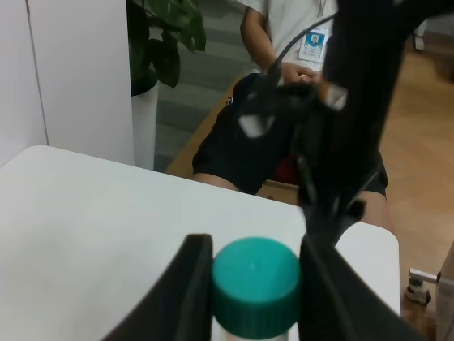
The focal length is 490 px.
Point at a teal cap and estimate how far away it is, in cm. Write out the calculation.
Pixel: (255, 282)
Opposite edges: (213, 287), (299, 289)
Apparent span = √((299 - 213)² + (289 - 287)²) = 86 px
Real span ≈ 1.9 cm
Distance from the camera = focal length × real span / apparent span = 490 × 1.9 / 86 = 10.8 cm
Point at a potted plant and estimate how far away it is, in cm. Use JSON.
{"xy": [160, 24], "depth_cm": 140.0}
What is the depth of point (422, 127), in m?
2.487
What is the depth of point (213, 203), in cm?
67.9
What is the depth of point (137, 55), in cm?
140.1
